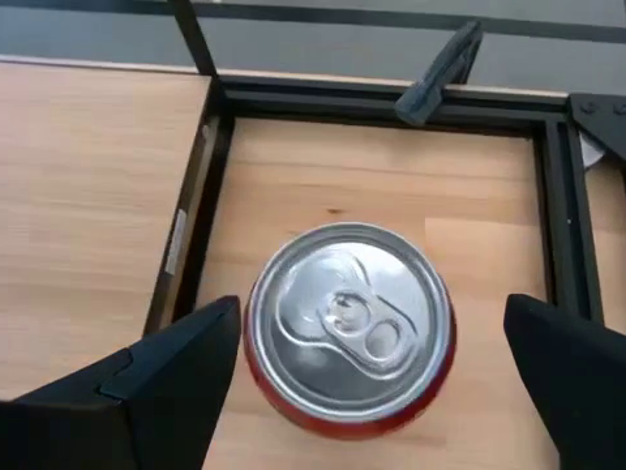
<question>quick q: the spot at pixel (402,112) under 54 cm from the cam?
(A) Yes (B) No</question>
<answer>A</answer>
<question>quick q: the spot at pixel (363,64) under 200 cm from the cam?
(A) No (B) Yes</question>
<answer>B</answer>
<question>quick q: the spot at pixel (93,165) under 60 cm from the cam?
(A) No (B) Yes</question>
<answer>B</answer>
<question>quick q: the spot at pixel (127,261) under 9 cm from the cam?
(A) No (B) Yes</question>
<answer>A</answer>
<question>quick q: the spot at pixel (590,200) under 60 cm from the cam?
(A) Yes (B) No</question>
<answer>A</answer>
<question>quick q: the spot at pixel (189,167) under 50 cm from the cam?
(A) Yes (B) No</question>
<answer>A</answer>
